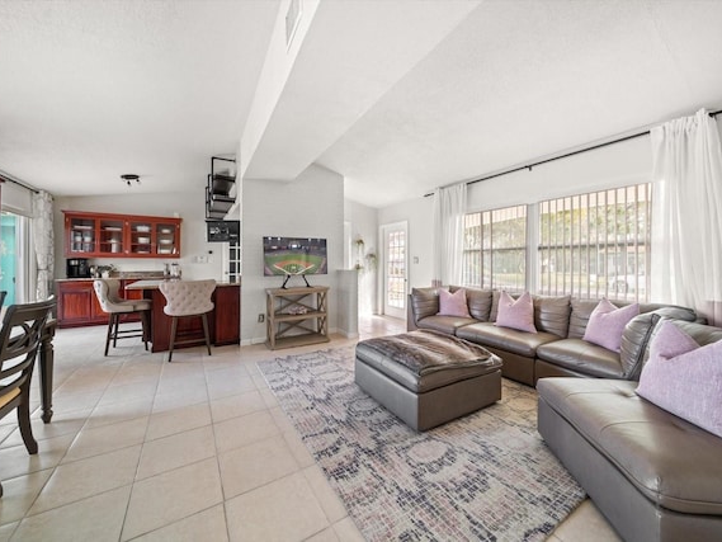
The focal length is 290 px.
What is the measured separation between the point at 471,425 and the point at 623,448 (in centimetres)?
102

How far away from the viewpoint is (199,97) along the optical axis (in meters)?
2.83

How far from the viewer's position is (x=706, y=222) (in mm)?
2336

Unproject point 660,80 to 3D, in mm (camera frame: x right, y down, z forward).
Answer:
(2327, -1476, 2178)

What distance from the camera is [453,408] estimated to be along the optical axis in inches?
83.0

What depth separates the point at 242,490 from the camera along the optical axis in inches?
59.4

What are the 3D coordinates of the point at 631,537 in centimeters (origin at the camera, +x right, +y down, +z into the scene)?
(109, 107, 113)

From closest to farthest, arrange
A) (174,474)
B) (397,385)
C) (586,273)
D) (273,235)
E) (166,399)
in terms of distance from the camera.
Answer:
(174,474), (397,385), (166,399), (586,273), (273,235)

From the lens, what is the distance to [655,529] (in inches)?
40.6

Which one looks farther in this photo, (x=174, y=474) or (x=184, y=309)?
(x=184, y=309)

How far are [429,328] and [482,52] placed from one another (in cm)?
291

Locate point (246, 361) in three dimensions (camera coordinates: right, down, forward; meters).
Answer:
(-1.39, 1.10, 3.53)

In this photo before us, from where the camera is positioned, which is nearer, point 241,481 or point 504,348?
point 241,481

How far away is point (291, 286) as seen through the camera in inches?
179

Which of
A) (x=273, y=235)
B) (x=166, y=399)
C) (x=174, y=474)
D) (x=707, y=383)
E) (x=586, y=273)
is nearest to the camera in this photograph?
(x=707, y=383)

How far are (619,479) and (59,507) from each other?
2570 millimetres

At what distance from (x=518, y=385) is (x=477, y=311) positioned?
1166mm

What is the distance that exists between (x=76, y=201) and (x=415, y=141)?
648 centimetres

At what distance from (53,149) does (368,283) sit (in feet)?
17.6

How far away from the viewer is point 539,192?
12.1 ft

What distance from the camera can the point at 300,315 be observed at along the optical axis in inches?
167

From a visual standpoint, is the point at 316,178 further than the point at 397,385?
Yes

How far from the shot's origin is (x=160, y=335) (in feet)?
12.6
